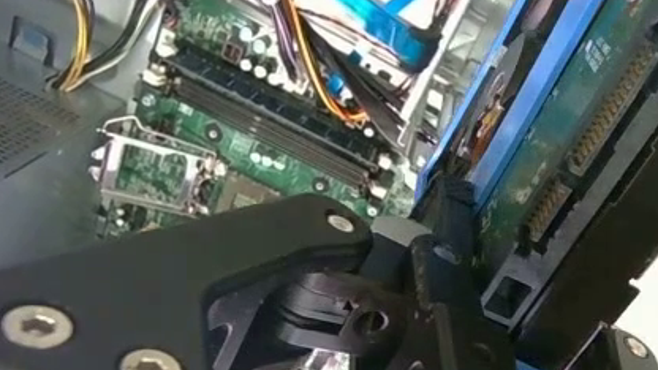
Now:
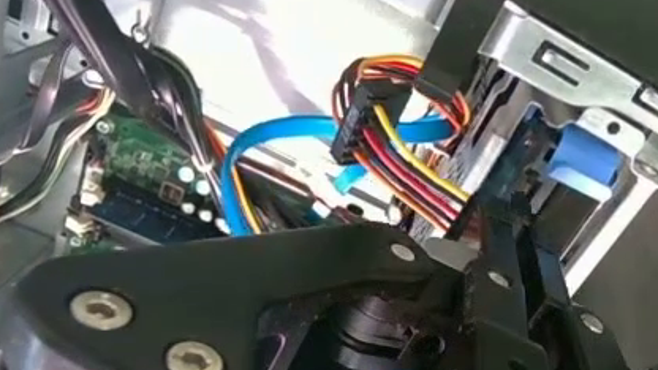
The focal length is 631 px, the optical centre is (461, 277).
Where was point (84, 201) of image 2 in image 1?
[161, 54]
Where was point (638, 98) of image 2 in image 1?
out of view
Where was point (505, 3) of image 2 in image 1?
out of view
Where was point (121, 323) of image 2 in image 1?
on the gripper
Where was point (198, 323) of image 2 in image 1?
on the gripper
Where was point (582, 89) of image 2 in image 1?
out of view
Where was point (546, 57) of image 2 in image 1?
out of view
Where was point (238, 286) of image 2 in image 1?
on the gripper
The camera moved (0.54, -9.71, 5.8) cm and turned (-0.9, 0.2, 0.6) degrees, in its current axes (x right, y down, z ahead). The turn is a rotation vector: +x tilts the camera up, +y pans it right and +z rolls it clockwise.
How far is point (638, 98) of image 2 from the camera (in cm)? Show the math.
Match in image 1: out of view, so can't triangulate
Depth ≈ 13.7 cm
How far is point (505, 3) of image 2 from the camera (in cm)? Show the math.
Match in image 1: out of view, so can't triangulate
Depth ≈ 12.7 cm
